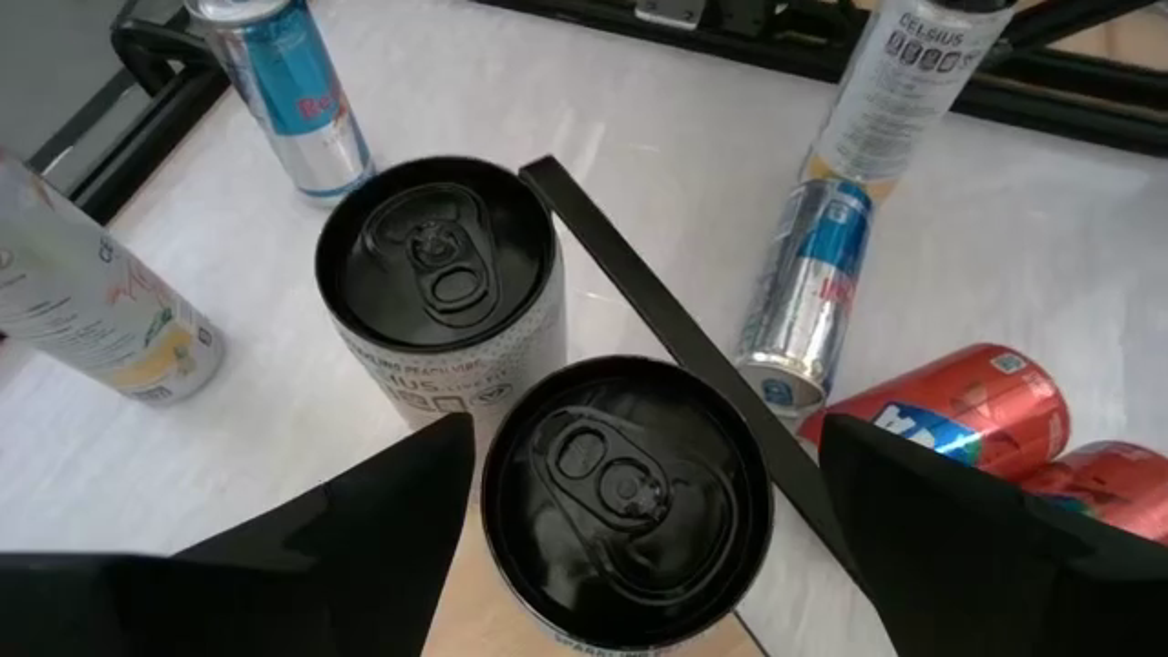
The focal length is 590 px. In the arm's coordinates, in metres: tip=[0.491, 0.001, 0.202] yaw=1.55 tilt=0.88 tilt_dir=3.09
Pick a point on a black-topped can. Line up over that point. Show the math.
Black-topped can: at (626, 484)
Spot straight below the gripper: (641, 447)
Error right in the image ~ -0.003 m
Error up in the image ~ -0.007 m
Image right, in the arm's axes = (cos(yaw), sin(yaw)) = (cos(1.55), sin(1.55)) = (0.021, 1.000)
Image up, in the arm's axes = (-sin(yaw), cos(yaw)) = (-1.000, 0.021)
Move = error right * image right + error up * image up = -0.003 * (0.021, 1.000) + (-0.007) * (-1.000, 0.021) = (0.007, -0.003) m
New position = tip + move = (0.491, 0.001) + (0.007, -0.003) = (0.498, -0.002) m
Length of the move = sqrt(0.007**2 + (-0.003)**2) = 0.008 m
Lined up already (within 0.02 m)? 0.008 < 0.02, so yes
